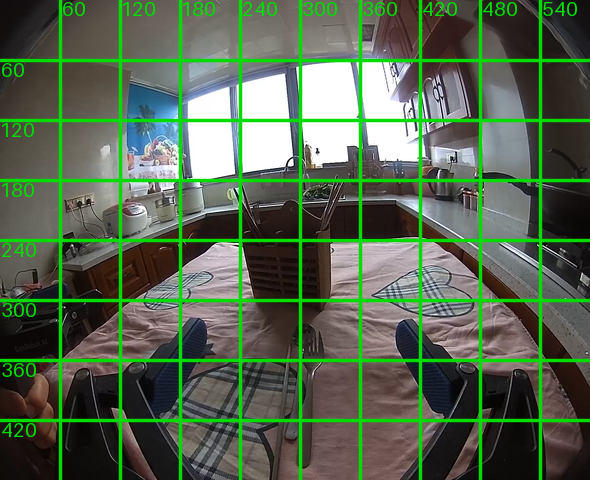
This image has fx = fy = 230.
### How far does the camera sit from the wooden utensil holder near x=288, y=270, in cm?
approximately 39.4 cm

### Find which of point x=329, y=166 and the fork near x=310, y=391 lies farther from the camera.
point x=329, y=166

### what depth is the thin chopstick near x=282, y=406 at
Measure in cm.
approximately 20.8 cm

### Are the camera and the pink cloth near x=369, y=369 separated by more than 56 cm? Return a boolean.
false

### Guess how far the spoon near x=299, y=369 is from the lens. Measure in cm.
approximately 26.2 cm

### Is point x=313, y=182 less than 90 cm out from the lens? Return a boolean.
false

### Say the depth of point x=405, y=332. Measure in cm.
approximately 9.1 cm

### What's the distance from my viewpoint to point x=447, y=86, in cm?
approximately 77.5 cm

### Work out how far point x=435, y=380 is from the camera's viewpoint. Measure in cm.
approximately 6.2 cm

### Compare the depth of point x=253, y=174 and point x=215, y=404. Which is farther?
point x=253, y=174

